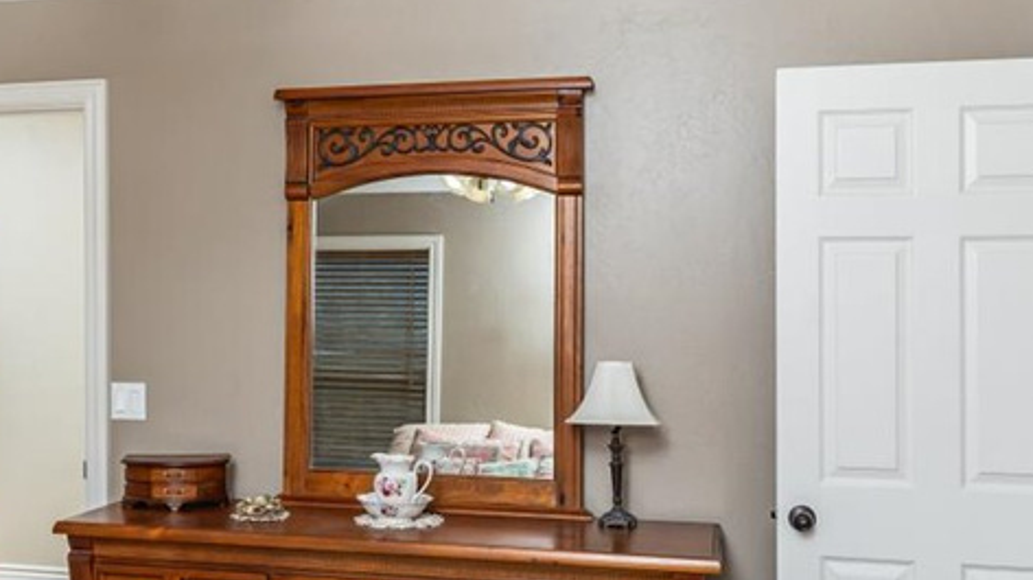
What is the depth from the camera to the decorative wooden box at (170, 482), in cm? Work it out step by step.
Opposite edges: (123, 481), (231, 481)
True size across the view ≈ 30.8 cm
Size in pixels = 231 − 123 = 108 px
Focal length ≈ 1180 px
Depth = focal length × true size ÷ size in pixels = 1180 × 30.8 ÷ 108 = 336.5 cm
